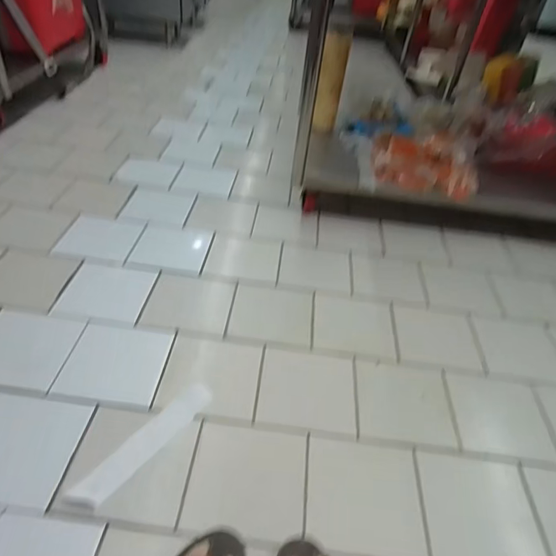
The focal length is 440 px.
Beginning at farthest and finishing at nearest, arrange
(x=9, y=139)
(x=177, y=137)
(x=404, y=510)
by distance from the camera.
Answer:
(x=177, y=137) > (x=9, y=139) > (x=404, y=510)

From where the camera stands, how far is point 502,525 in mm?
732

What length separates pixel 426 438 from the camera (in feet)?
2.729

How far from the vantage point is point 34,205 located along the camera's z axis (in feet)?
3.948

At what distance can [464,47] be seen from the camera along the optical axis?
1563 mm

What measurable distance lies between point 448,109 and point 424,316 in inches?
32.73

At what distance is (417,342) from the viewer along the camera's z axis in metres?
1.006

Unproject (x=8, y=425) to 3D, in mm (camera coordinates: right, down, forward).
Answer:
(-472, 258, 761)

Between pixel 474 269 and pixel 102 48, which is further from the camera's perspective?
pixel 102 48

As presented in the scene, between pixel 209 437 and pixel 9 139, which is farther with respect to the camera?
pixel 9 139

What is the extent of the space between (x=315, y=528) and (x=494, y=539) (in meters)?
0.299

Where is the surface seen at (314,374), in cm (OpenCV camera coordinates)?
(7.6, 20.5, 91.8)

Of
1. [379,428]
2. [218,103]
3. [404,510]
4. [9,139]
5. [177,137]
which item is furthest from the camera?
[218,103]

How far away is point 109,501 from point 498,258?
1163 millimetres

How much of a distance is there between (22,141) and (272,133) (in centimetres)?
87.7

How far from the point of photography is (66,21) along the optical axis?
1.725m

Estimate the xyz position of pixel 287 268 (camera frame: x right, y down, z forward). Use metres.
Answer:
(0.026, -0.024, 1.163)

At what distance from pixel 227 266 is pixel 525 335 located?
2.487 feet

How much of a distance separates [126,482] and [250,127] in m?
1.402

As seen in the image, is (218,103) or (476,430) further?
(218,103)

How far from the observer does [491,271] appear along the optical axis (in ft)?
4.057

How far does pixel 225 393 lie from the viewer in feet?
2.819

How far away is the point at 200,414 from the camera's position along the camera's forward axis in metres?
0.819
